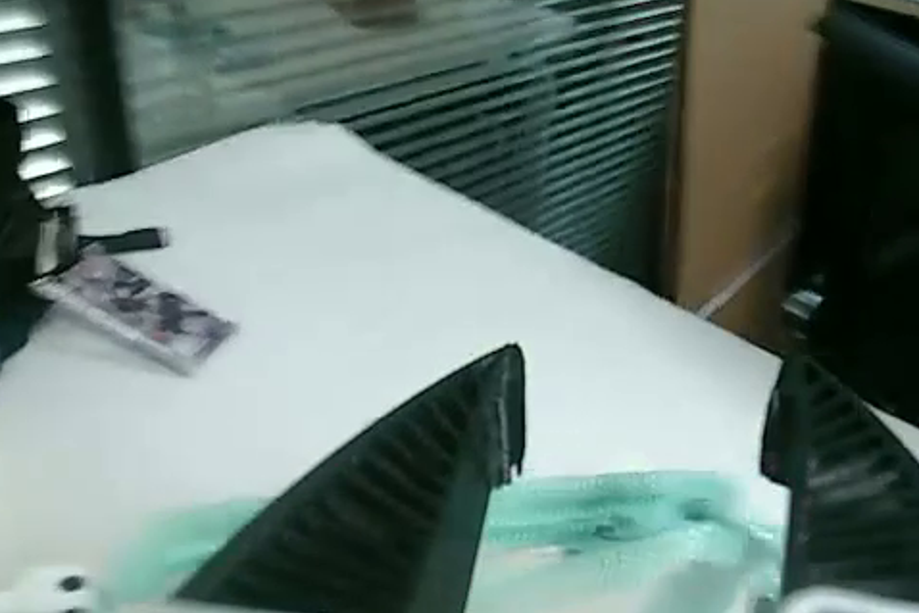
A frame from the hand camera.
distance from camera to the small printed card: 0.50 m.
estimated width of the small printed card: 0.04 m.
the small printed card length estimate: 0.09 m.
